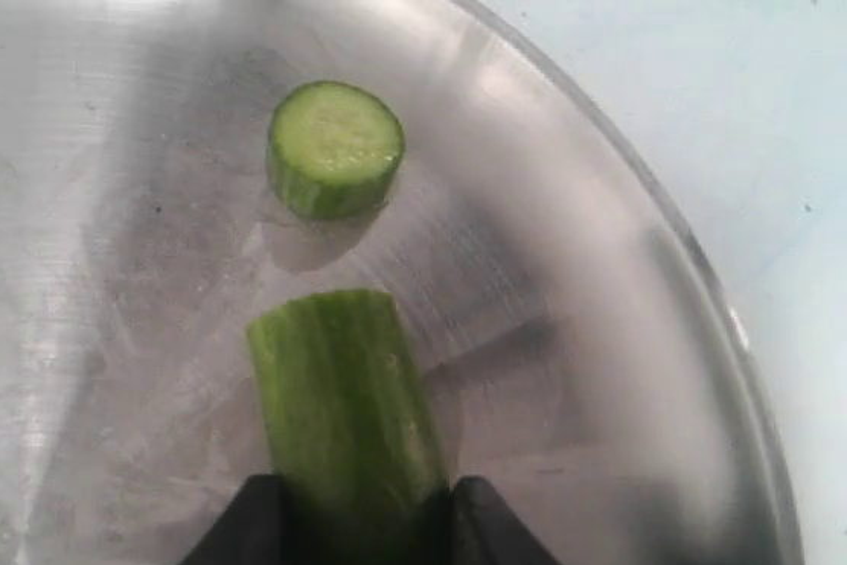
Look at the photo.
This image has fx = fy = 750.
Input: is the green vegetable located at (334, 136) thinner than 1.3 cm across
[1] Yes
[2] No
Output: 2
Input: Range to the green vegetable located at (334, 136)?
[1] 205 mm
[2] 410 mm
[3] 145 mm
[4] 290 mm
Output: 3
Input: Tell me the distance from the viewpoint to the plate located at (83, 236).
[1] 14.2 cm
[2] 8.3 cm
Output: 1
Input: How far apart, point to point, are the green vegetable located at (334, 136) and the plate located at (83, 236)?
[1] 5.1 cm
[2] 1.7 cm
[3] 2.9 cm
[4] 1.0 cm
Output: 1
